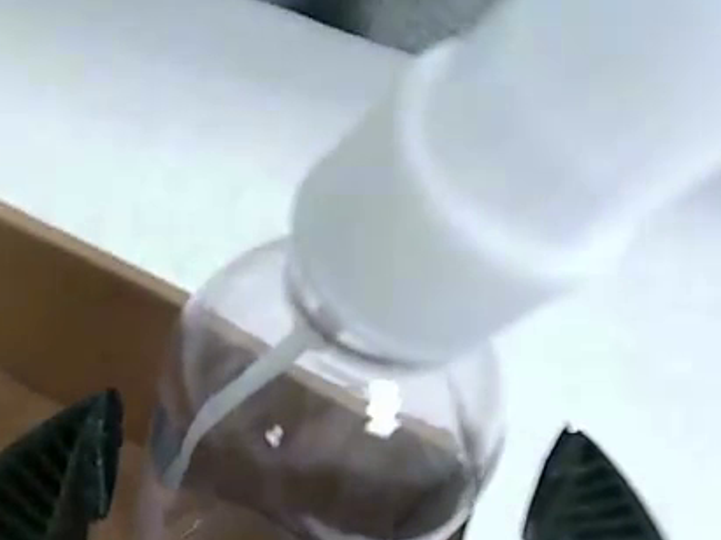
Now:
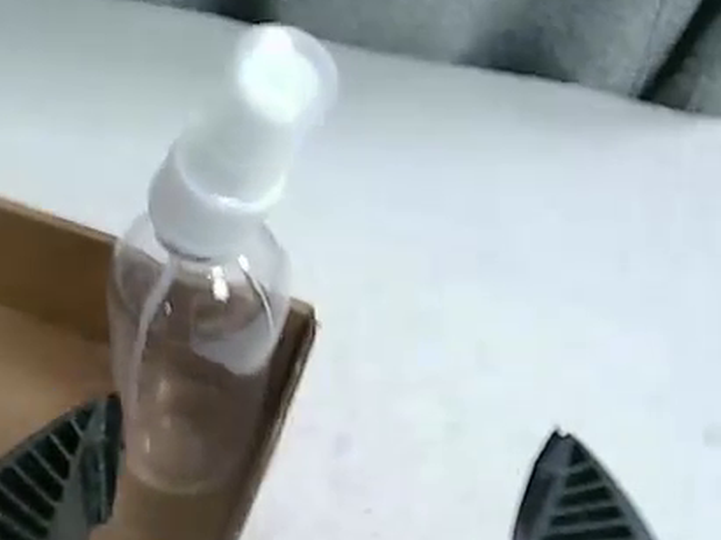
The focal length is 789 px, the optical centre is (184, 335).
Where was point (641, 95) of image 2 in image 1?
out of view
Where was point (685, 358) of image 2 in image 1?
out of view
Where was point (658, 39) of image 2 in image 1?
out of view
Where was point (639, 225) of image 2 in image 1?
out of view
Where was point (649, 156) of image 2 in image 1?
out of view
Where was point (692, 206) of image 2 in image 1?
out of view
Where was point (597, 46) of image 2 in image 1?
out of view
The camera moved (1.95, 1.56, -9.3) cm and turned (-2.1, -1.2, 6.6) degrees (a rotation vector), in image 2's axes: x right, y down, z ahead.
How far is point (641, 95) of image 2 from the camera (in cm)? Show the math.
In image 1: out of view, so can't triangulate
Depth ≈ 40.3 cm
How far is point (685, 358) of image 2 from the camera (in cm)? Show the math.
In image 1: out of view, so can't triangulate
Depth ≈ 30.4 cm
